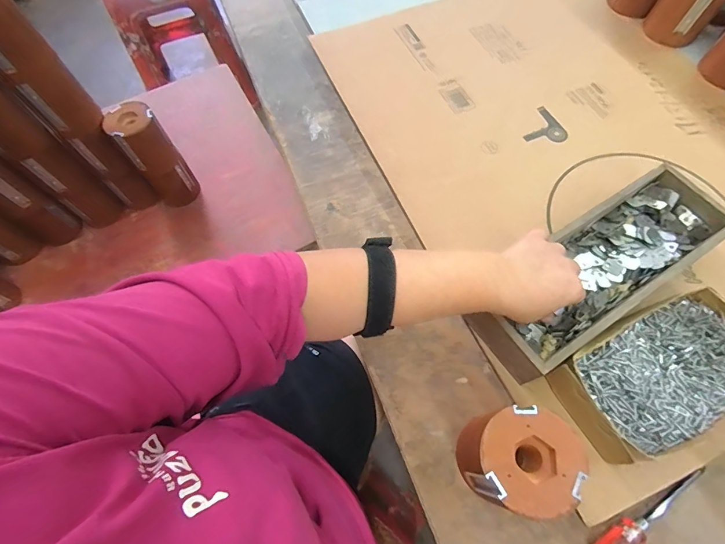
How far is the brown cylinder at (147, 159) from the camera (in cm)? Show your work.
Opposite edges: (116, 106), (194, 200)
Actual span ≈ 22.7 cm
Span in the image = √((194 − 116)² + (200 − 106)²) = 122 px
Focal length ≈ 390 px
Distance from the camera = focal length × actual span ÷ span in the image = 390 × 22.7 ÷ 122 = 72.6 cm
